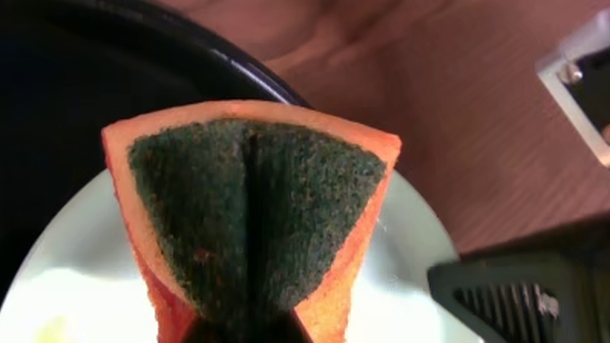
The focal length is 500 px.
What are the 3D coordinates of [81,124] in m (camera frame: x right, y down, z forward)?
(-0.087, -0.018, 0.185)

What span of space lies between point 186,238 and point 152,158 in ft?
0.052

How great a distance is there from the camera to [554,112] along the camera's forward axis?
1.103ft

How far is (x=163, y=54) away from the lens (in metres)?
0.200

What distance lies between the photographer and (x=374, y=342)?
0.727 feet

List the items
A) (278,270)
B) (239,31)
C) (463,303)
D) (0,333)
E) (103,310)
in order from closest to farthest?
(278,270), (0,333), (103,310), (463,303), (239,31)

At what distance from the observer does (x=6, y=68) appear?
0.171 meters

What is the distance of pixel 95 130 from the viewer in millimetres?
187

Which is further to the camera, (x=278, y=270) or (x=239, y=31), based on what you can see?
(x=239, y=31)

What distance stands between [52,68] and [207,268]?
0.138m

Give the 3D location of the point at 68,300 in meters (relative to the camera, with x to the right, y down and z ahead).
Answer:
(-0.082, 0.045, 0.166)

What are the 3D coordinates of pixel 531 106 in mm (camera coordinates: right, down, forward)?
(139, -41, 326)

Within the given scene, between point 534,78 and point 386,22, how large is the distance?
11.5cm

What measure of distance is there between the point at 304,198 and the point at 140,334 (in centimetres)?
12.1

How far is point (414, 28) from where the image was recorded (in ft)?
0.948

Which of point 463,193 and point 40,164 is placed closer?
point 40,164

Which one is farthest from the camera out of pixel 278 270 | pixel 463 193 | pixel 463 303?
pixel 463 193

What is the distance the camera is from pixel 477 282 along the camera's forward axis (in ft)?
0.633

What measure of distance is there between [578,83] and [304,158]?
8.8 centimetres

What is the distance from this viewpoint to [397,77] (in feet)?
0.904

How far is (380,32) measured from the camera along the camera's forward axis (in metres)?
0.276

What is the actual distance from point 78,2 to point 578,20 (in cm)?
33.8

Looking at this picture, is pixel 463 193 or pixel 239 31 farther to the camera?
pixel 463 193
